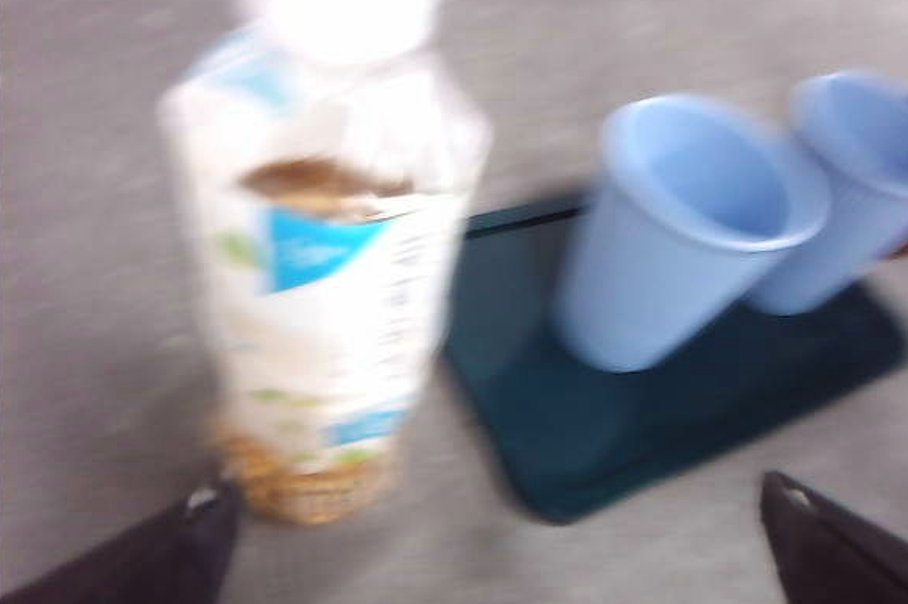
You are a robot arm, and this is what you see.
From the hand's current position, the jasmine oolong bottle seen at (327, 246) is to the left.
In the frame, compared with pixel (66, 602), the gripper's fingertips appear higher.
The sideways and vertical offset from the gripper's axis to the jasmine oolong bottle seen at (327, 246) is 3.4 cm to the left and 3.8 cm up.
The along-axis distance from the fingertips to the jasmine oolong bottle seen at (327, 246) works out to 2.7 cm.
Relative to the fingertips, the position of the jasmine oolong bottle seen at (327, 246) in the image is higher.
